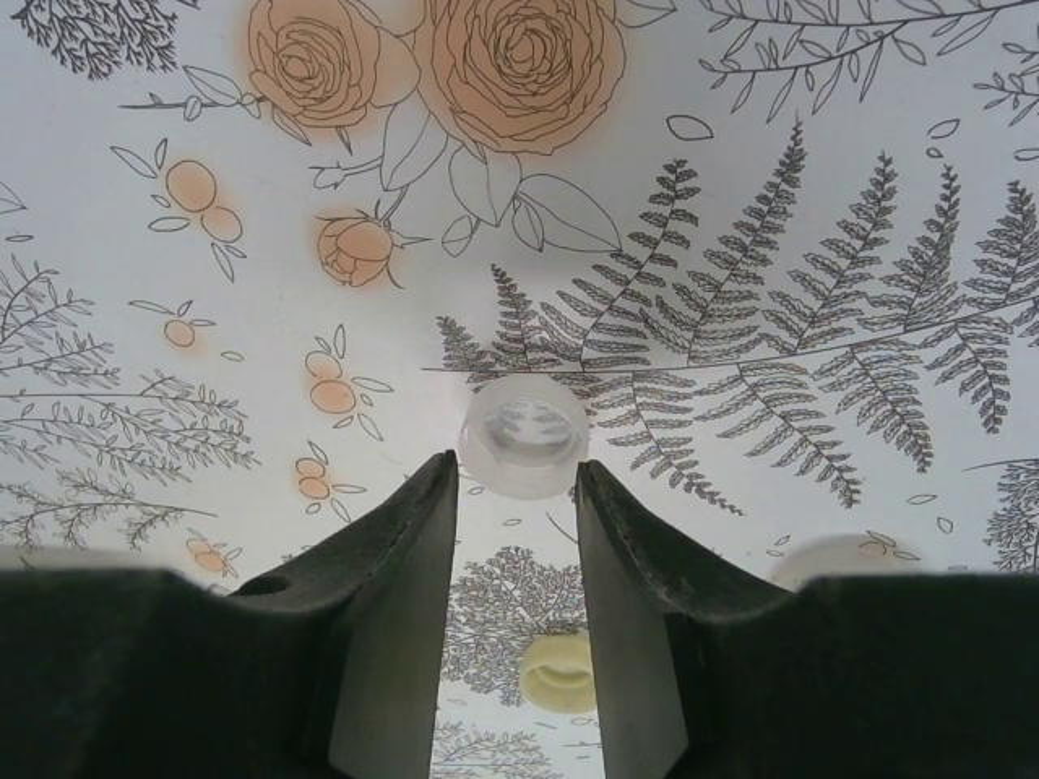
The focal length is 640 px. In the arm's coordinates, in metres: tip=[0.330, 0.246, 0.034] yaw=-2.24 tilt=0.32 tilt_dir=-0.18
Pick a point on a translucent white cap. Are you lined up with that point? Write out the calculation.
Translucent white cap: pixel (525, 430)
Where the gripper would land: (529, 417)
Error right in the image ≈ -0.001 m
Error up in the image ≈ -0.005 m
Image right, in the arm's axes = (cos(yaw), sin(yaw)) = (cos(-2.24), sin(-2.24)) = (-0.620, -0.784)
Image up, in the arm's axes = (-sin(yaw), cos(yaw)) = (0.784, -0.620)
Move = error right × image right + error up × image up = -0.001 × (-0.620, -0.784) + (-0.005) × (0.784, -0.620) = (-0.003, 0.004) m
Goal = tip + move = (0.330, 0.246) + (-0.003, 0.004) = (0.327, 0.250) m
Distance to move = √((-0.003)² + 0.004²) = 0.005 m
Lined up (within 0.02 m)? 0.005 < 0.02, so yes
